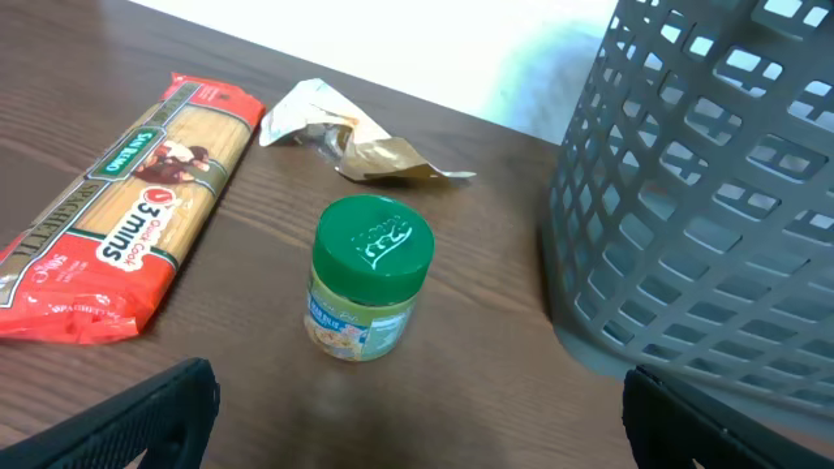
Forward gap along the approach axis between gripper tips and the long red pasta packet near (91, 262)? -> 0.131 metres
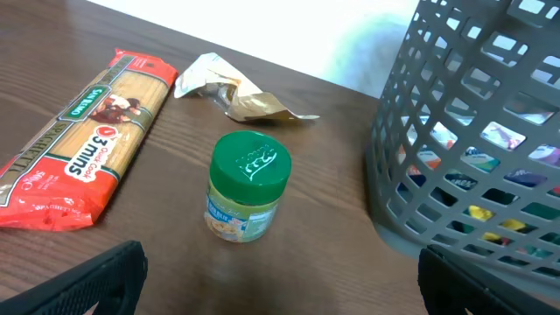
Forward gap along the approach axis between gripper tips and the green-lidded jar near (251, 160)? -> 0.133 metres
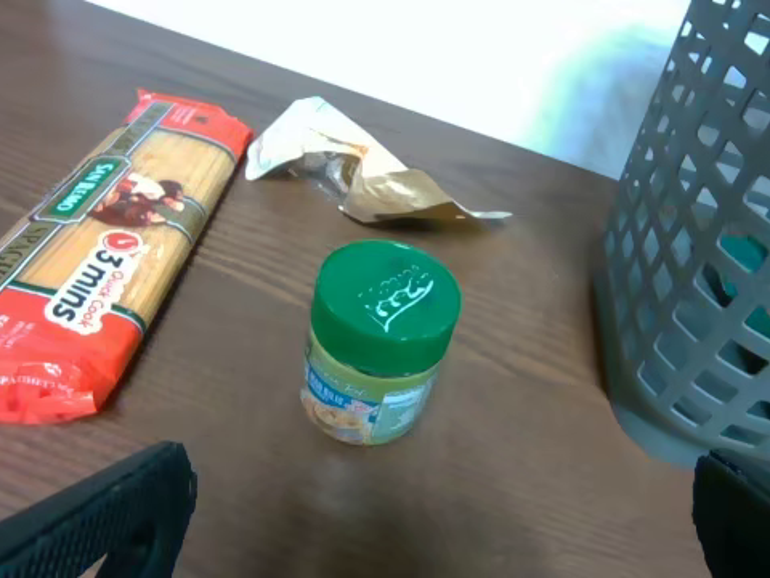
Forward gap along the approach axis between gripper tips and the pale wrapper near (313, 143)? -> 0.344 metres
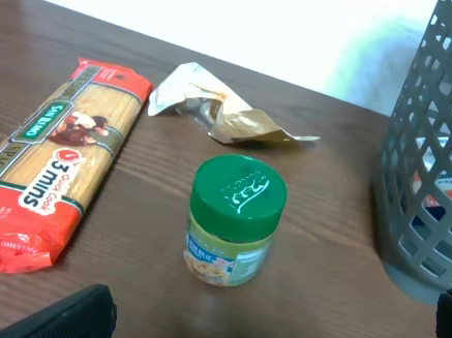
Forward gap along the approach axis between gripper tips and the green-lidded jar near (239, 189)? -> 0.133 metres
